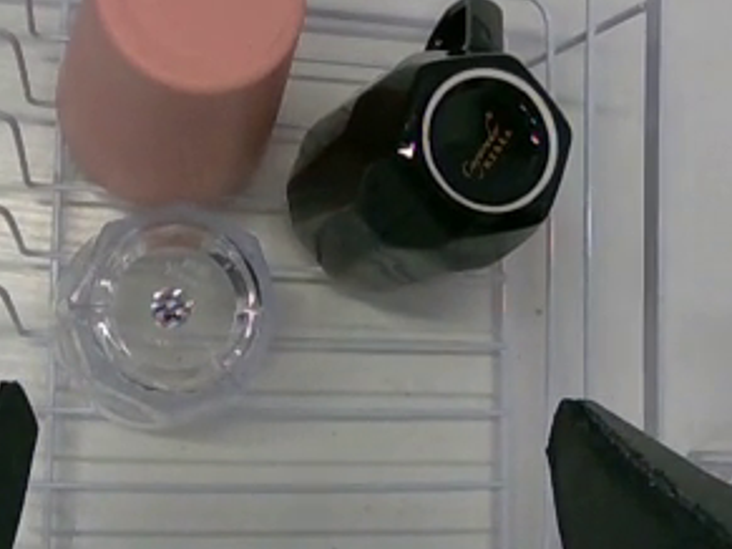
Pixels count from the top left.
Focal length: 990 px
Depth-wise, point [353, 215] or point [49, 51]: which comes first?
point [353, 215]
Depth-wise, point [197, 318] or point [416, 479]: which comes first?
point [197, 318]
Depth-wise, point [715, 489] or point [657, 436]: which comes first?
point [715, 489]
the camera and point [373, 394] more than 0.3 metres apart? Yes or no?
yes
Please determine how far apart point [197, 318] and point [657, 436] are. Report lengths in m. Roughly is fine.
0.26 metres
